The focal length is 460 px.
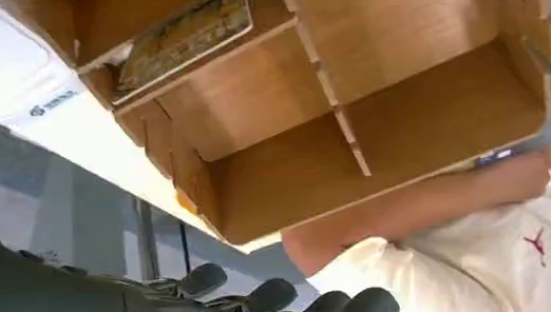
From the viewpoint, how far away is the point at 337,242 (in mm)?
572

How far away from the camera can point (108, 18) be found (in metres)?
0.212

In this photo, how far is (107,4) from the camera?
21.7 cm

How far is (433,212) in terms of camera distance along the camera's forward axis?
607 mm

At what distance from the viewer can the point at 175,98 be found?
0.880ft

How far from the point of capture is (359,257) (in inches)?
22.01

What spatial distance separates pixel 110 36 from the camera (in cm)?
20.6

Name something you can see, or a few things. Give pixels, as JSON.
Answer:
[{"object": "box", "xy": [402, 138]}, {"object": "patterned card", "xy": [181, 37]}]

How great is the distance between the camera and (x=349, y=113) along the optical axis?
0.961ft

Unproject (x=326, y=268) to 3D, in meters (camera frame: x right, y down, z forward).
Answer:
(0.065, 0.143, 0.573)
